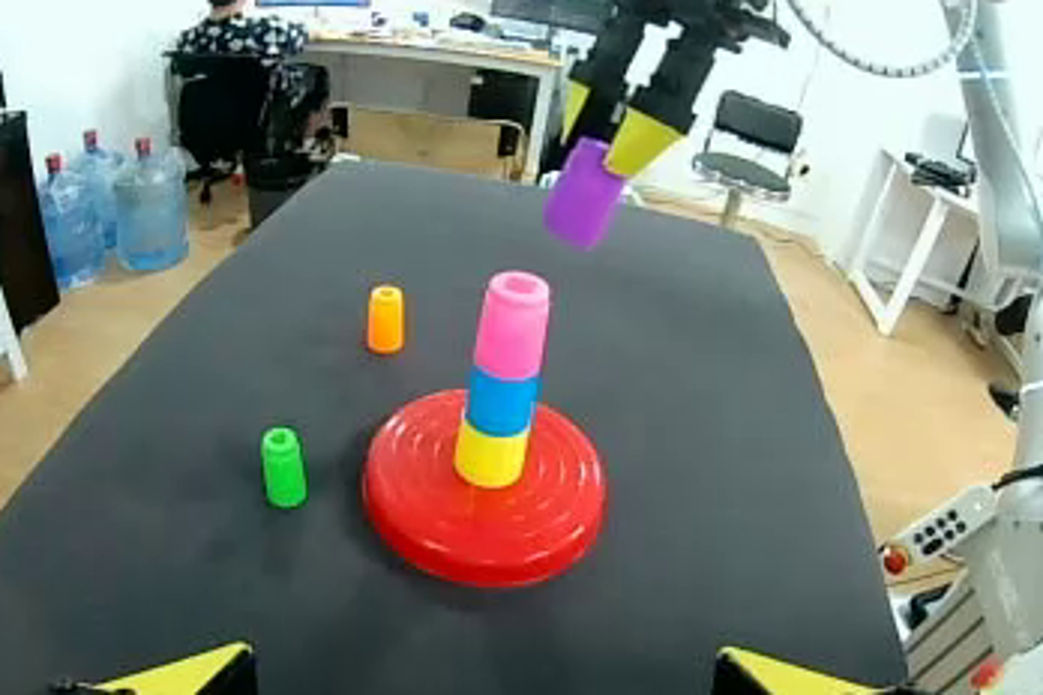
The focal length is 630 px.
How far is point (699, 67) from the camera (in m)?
0.247
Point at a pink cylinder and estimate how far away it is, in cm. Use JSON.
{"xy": [508, 351], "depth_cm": 36.2}
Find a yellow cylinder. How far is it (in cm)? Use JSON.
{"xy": [490, 459], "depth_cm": 41.4}
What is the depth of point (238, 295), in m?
0.616
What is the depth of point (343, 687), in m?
0.330
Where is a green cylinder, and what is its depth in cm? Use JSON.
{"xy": [283, 459], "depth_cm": 39.7}
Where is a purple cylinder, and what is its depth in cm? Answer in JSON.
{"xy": [582, 202], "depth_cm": 30.6}
